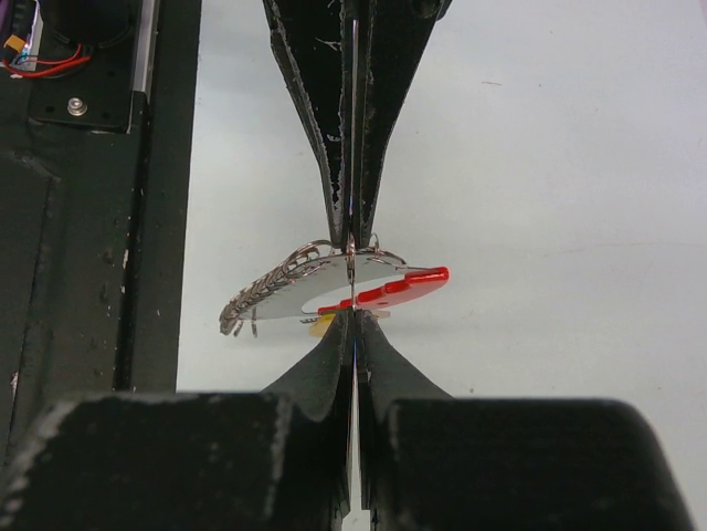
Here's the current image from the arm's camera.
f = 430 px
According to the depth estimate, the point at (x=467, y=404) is 0.033 m from the camera.
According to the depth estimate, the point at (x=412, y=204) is 0.419 m from the camera.
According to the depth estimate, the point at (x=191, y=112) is 0.386 m from the camera.
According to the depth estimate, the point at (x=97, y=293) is 0.322 m from the camera.
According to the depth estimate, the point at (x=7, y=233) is 0.314 m from the camera.
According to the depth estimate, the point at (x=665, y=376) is 0.449 m from the camera.
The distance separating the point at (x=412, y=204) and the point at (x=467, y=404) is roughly 0.395 m.
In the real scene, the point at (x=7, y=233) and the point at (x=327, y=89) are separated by 0.324 m, point to point.
